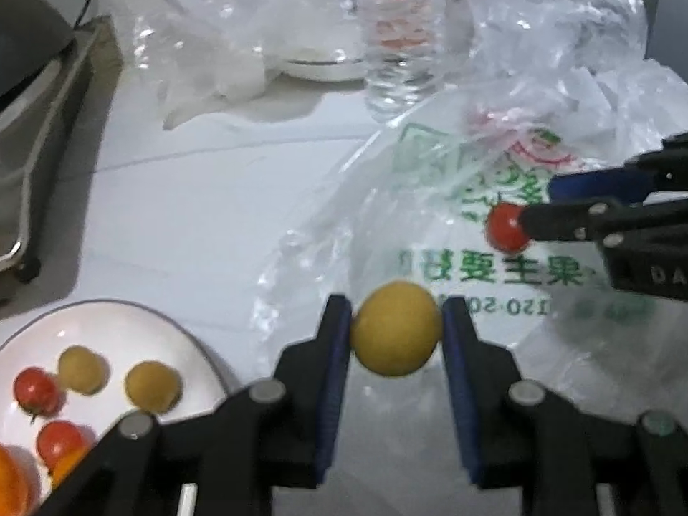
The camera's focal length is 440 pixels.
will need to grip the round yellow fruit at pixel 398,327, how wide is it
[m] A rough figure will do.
It measures about 0.02 m.
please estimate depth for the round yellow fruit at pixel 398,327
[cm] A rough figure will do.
The round yellow fruit at pixel 398,327 sits about 11 cm away.
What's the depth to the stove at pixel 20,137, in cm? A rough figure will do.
23 cm or so.
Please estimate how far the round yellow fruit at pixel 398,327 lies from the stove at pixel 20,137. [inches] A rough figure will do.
approx 12 in
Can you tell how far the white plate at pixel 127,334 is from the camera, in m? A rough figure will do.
Its depth is about 0.19 m.
